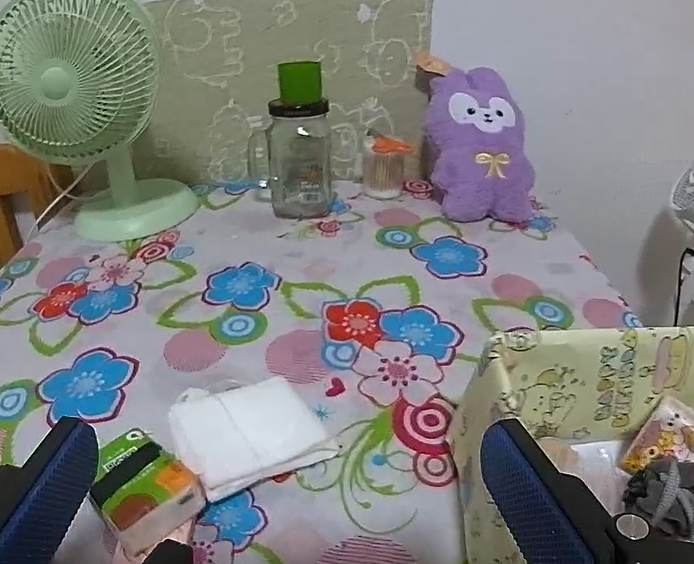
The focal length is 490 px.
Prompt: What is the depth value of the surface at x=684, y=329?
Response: Its depth is about 23.9 cm.

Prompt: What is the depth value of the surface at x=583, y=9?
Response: Its depth is about 57.7 cm.

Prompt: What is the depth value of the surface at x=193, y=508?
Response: Its depth is about 23.4 cm.

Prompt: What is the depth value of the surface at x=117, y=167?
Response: Its depth is about 55.5 cm.

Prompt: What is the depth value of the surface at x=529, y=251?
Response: Its depth is about 52.5 cm.

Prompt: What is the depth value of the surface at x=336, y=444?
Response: Its depth is about 28.9 cm.

